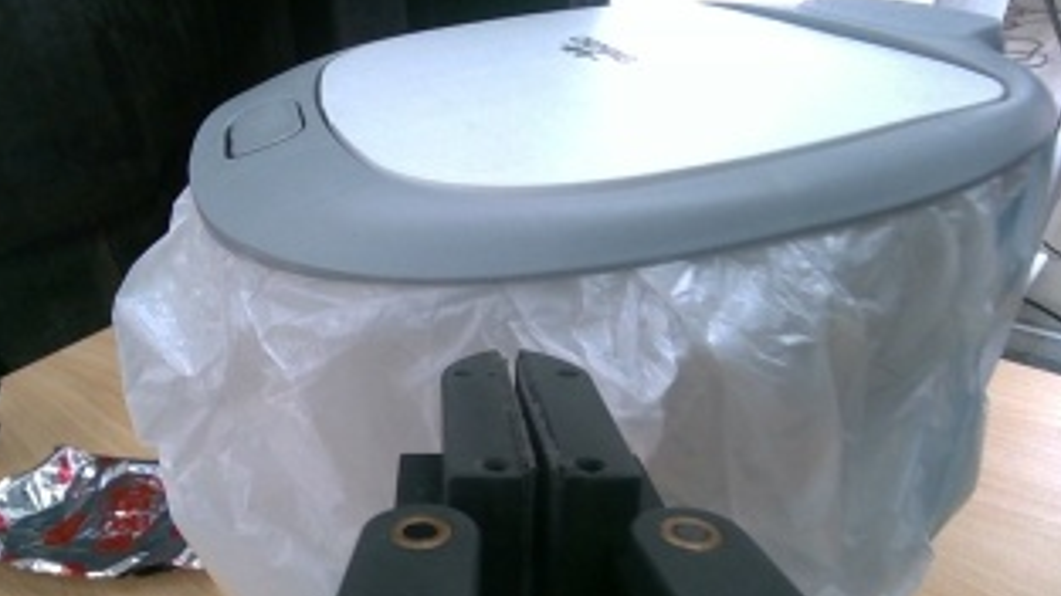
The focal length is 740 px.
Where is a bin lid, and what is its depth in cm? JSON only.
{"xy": [584, 140], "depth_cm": 15.2}
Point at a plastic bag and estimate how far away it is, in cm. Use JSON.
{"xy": [788, 357], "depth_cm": 13.4}
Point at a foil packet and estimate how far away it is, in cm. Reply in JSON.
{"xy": [69, 519], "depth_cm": 42.0}
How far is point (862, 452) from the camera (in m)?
0.165
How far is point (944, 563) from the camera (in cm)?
35.3
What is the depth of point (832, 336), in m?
0.136
